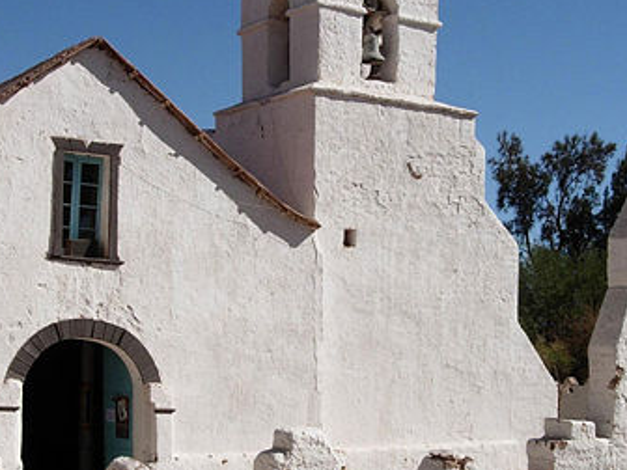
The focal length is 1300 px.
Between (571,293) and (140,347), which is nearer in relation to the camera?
(140,347)

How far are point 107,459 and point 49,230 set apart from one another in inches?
129

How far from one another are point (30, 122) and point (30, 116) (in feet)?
0.21

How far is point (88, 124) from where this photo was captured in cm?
1481

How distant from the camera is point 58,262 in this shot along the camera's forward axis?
1441 cm

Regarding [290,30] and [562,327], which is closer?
[290,30]

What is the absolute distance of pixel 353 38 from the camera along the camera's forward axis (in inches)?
676

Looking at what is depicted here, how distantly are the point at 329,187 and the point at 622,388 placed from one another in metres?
8.17

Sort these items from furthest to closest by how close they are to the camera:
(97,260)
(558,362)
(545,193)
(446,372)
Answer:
(545,193) → (558,362) → (446,372) → (97,260)

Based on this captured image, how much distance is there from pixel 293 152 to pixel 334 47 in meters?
1.47

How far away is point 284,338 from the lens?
15662 millimetres

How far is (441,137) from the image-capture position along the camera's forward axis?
17563mm

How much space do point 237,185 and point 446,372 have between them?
12.8 ft

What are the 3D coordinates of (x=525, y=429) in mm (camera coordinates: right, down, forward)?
(2917, 2685, 17844)

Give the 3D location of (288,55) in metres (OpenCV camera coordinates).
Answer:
(-0.35, -2.48, 18.02)

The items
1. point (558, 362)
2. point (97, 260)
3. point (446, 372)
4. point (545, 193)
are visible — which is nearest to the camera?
point (97, 260)

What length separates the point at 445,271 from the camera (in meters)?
17.3

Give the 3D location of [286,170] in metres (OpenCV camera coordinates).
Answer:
(-0.35, -0.84, 17.02)

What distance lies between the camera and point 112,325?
14.7 meters

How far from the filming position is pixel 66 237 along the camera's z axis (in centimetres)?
1462

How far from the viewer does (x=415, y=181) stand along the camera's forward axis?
17.3 meters

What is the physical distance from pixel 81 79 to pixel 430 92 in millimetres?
5104

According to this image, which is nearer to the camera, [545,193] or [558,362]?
[558,362]
